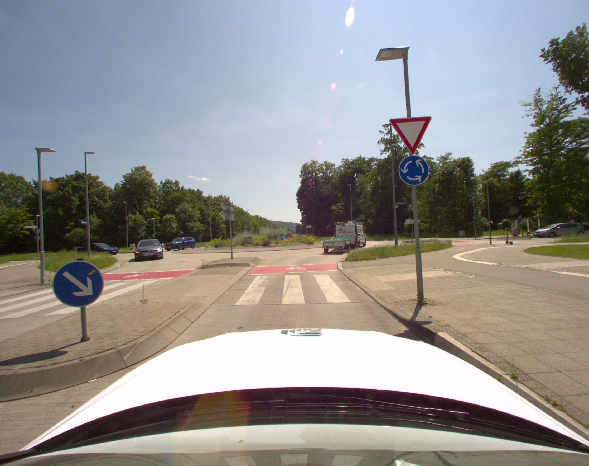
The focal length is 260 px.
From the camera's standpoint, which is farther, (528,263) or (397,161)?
(528,263)

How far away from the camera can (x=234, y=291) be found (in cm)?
675

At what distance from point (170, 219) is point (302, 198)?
114 feet

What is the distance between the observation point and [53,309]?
19.7ft

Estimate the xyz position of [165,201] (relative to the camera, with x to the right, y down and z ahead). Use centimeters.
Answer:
(-3067, -737, 6127)

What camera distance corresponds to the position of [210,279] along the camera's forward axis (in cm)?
853

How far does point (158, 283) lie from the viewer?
8548mm

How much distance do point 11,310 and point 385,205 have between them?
46.3 meters

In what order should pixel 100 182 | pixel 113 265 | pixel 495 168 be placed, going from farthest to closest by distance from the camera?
pixel 100 182 > pixel 495 168 > pixel 113 265

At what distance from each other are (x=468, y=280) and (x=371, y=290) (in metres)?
2.43

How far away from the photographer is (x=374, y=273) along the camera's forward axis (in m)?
8.49

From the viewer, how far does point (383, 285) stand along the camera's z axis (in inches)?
263

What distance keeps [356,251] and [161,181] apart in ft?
209

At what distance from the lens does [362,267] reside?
33.1 ft

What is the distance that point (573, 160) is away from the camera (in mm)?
34053

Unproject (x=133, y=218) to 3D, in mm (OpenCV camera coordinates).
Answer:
(-32690, -2851, 52335)

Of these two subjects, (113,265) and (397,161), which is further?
(113,265)

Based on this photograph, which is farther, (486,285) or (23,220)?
(23,220)

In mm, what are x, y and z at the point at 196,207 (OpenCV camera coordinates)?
(-24972, -6270, 65328)

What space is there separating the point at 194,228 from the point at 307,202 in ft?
97.2

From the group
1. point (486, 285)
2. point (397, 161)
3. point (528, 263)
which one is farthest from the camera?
point (528, 263)

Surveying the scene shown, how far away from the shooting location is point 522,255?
403 inches

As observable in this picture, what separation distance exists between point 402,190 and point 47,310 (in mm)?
47148
